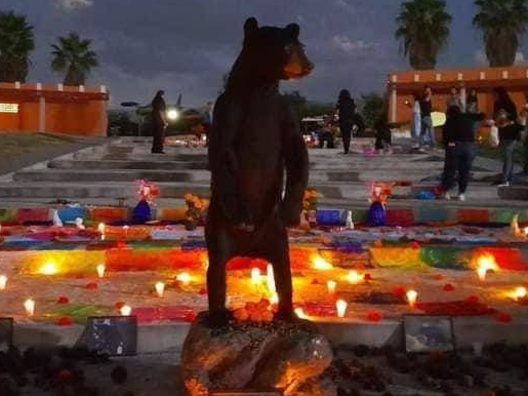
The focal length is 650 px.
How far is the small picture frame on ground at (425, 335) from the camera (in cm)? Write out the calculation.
Opposite edges: (403, 333), (453, 333)
Physical span ≈ 34.9 cm
Span in the image = 453 - 403 = 50 px
Distance from the camera = focal length × physical span / span in the image = 650 × 34.9 / 50 = 453.7 cm
